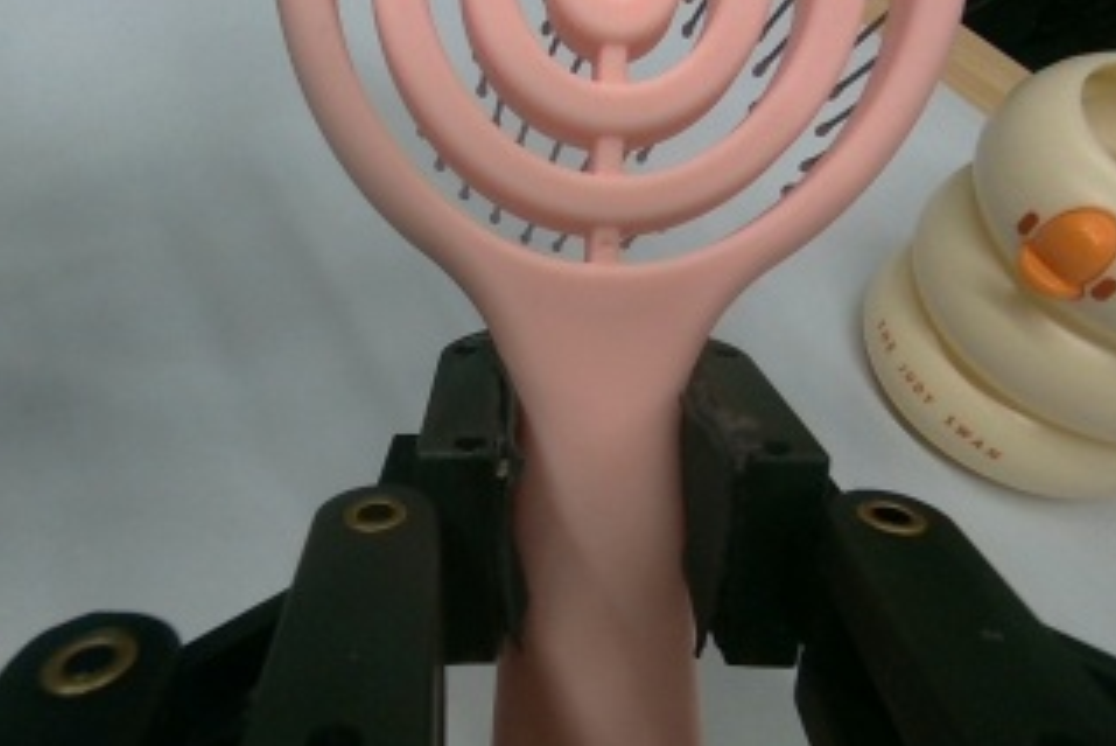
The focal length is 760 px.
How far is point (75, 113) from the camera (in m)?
0.291
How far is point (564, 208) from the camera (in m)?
0.080
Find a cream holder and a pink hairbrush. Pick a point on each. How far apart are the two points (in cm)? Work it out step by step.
Cream holder: at (1061, 302), depth ≈ 18.2 cm
Pink hairbrush: at (599, 316), depth ≈ 8.2 cm
Offset in the image plane ≈ 12.3 cm
Depth offset = 18.2 − 8.2 = 10.0 cm
Straight-line distance = √(offset in the image plane² + depth offset²) = √(12.3² + 10.0²) = 15.9 cm
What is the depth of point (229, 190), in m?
0.276
